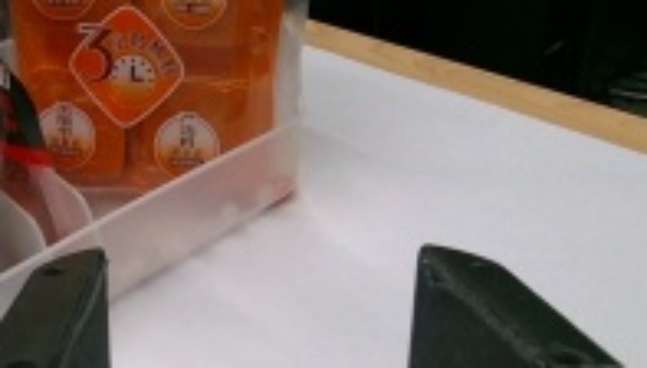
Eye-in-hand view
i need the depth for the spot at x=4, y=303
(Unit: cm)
Approximately 27.9 centimetres.
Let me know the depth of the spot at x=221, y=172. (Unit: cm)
Approximately 34.7 centimetres.
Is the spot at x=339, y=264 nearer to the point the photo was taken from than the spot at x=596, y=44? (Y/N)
Y.
